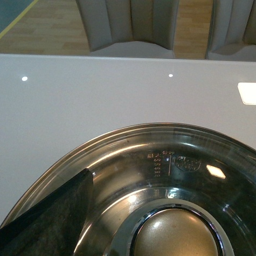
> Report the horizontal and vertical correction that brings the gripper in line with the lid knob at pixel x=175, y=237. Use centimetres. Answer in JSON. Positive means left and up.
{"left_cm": 0.2, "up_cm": -1.9}
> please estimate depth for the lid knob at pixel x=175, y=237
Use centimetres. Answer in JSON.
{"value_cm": 9.5}
